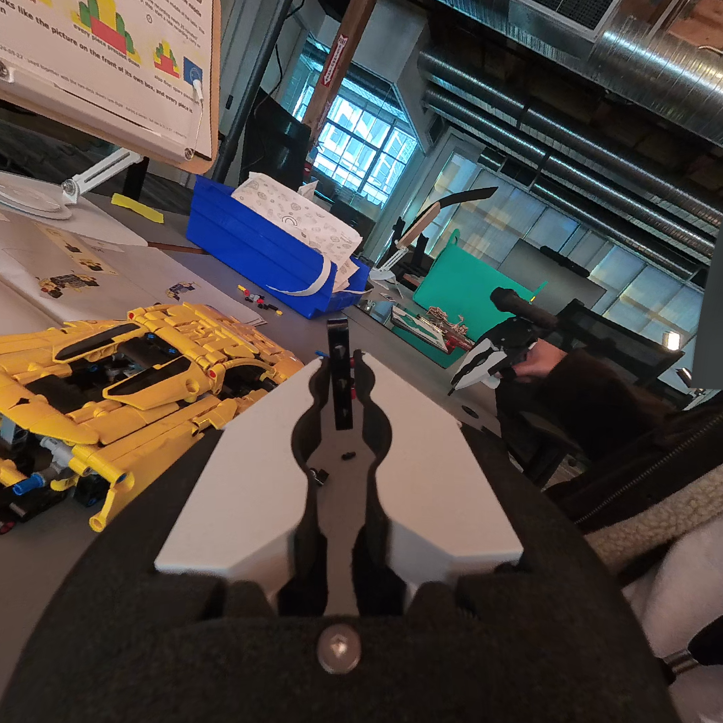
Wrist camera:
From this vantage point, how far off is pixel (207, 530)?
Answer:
2.6 inches
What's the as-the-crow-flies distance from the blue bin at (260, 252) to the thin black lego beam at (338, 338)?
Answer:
20.5 inches
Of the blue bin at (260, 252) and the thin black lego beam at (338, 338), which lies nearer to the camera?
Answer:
The thin black lego beam
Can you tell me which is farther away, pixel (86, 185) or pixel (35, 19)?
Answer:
Pixel (86, 185)
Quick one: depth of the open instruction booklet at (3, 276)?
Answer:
10.8 inches
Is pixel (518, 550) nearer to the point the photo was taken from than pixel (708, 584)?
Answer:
Yes
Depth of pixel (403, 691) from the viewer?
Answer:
1.7 inches
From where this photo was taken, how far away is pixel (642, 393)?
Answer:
21.2 inches
